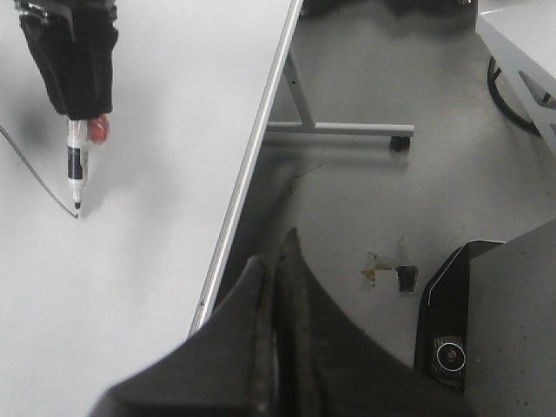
Find the distance between the spot at pixel (162,315) and the camera. In inches, please. Number only.
15.7

How much distance lies between the spot at pixel (162,315) and the spot at pixel (414,195), point to point? In inches, please. Number only.
36.6

How far off is the spot at pixel (282,348) from the spot at pixel (20,106)? In inches, please. Number only.
13.6

Tell me if the spot at pixel (282,348) is farther away than the spot at pixel (414,195). Yes or no?
No.

camera to the spot at pixel (220,404) distance pls
In inches, please. Number only.
2.2

Please report the distance between the lens and the spot at pixel (167,64). In inches, please. Number only.
17.4

